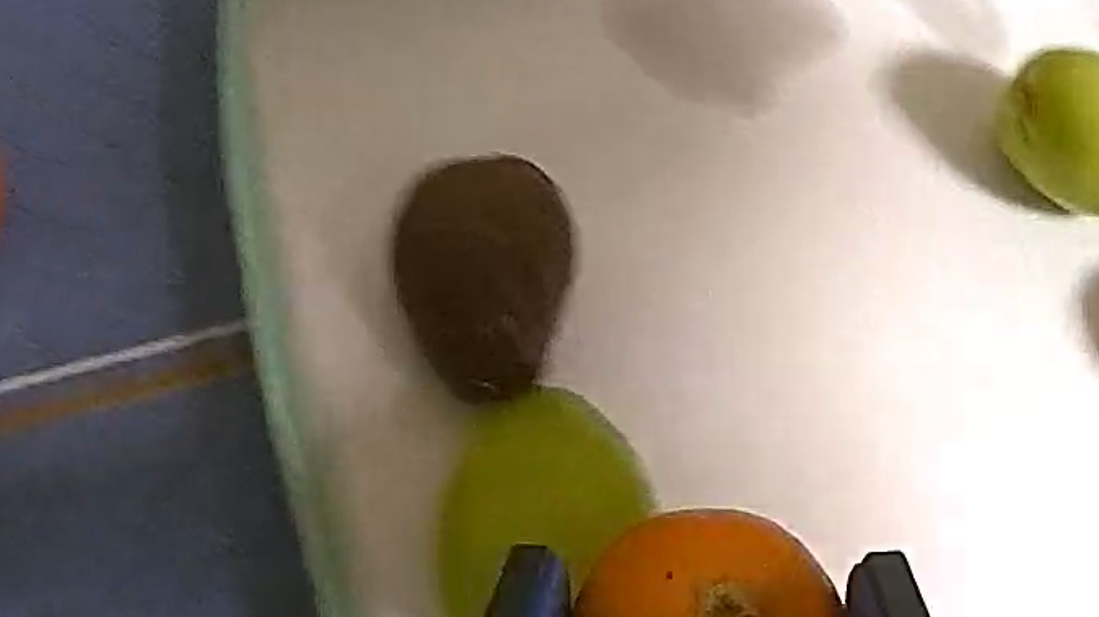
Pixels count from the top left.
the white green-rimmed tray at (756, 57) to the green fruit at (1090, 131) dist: 8.1 cm.
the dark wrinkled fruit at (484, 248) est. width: 3.2 cm.
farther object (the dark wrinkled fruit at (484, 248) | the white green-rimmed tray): The white green-rimmed tray.
